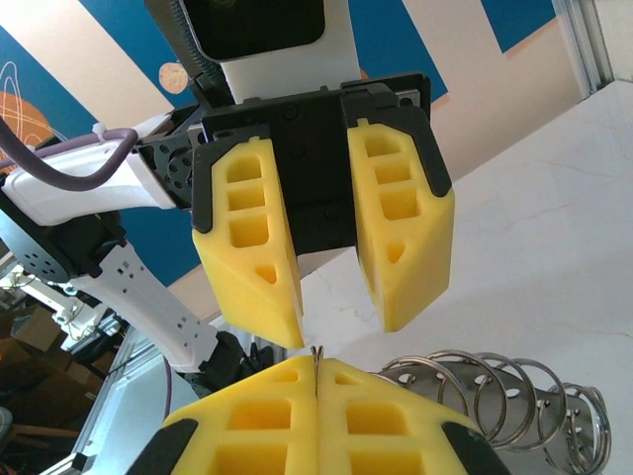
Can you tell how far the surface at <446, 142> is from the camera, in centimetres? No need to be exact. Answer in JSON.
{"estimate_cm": 76}

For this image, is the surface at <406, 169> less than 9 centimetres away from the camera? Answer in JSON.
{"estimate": false}

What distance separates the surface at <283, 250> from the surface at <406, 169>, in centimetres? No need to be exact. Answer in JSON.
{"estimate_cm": 5}

